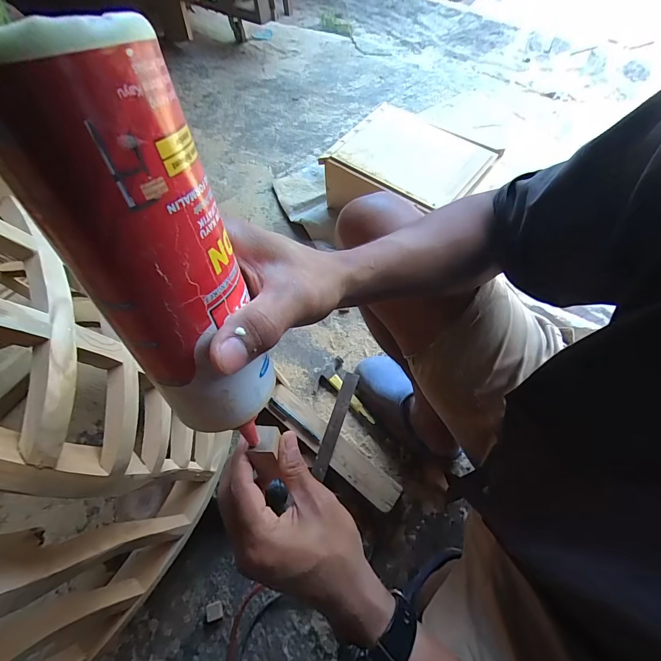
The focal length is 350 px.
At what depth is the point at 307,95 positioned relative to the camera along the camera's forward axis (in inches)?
51.90

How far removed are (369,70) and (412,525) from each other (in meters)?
1.548

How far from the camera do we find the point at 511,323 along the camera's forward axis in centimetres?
43.0

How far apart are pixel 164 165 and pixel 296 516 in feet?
0.791

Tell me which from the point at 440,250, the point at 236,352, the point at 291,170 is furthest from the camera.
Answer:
the point at 291,170

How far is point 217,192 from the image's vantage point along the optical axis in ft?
3.525

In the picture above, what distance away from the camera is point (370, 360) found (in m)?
0.761

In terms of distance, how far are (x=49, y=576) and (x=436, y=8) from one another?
257.8 centimetres

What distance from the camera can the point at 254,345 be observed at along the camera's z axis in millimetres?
167

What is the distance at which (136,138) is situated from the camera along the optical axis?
112 millimetres

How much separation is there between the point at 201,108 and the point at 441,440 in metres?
1.404

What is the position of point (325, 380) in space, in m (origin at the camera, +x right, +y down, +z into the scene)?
(-0.011, 0.112, 0.785)

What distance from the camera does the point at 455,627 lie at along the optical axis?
367 mm

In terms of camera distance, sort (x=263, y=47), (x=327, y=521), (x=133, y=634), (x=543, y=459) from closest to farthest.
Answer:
1. (x=327, y=521)
2. (x=543, y=459)
3. (x=133, y=634)
4. (x=263, y=47)

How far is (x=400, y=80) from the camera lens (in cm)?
130.3

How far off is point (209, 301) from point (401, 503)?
25.54 inches

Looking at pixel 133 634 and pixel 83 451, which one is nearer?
pixel 83 451

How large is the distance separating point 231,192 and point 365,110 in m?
0.593

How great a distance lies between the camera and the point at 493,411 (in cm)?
44.2

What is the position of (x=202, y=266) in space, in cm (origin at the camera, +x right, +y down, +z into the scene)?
(-5.4, -2.7, 14.9)

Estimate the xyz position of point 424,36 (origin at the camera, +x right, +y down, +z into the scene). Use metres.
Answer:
(0.457, -1.430, 1.702)

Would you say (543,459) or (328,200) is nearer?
(543,459)

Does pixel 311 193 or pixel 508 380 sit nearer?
pixel 508 380
